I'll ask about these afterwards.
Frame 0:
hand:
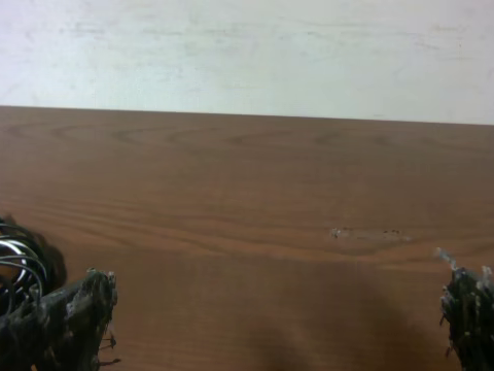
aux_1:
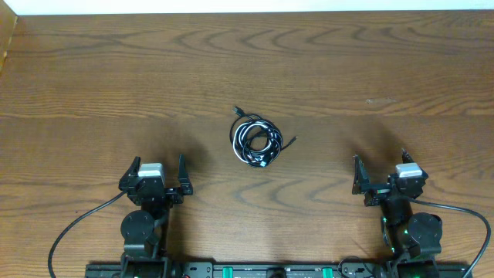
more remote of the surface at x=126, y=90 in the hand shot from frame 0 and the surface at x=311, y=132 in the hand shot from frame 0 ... surface at x=126, y=90 in the hand shot from frame 0
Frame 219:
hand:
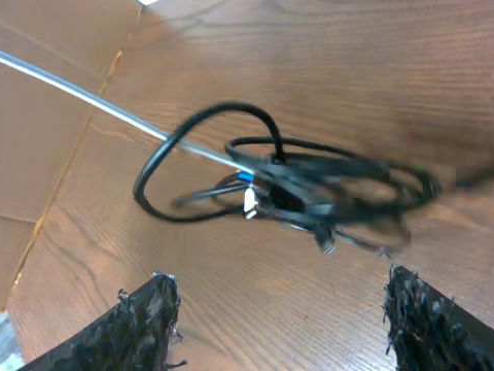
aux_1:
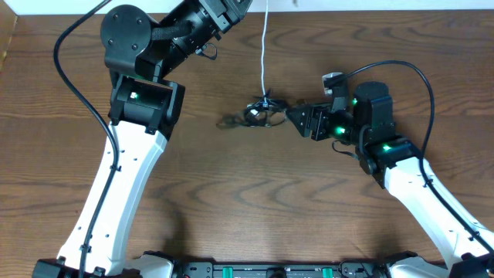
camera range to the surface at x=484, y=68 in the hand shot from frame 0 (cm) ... 50.1
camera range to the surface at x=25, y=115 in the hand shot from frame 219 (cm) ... 76.7
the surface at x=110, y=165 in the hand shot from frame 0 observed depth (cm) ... 48.7
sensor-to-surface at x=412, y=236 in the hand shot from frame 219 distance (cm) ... 24.3
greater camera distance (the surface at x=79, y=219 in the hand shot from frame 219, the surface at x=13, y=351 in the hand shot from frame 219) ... surface at x=13, y=351 in the hand shot from frame 219
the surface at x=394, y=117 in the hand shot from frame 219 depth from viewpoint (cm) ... 28.5
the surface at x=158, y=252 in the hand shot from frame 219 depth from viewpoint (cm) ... 46.4
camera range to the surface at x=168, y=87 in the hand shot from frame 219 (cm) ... 61.1
